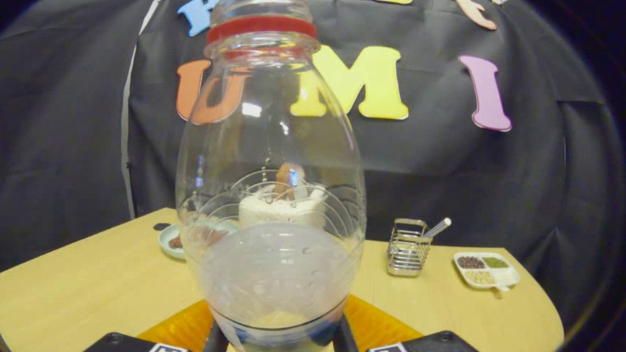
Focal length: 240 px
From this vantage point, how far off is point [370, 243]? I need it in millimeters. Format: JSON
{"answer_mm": 491}

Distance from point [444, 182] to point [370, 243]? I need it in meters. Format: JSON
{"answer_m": 0.310}

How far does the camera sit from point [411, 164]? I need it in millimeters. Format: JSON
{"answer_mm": 612}

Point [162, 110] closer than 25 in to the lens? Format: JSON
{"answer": false}

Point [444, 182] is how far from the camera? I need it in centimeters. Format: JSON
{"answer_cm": 59.9}

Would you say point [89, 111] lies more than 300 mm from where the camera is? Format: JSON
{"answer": true}

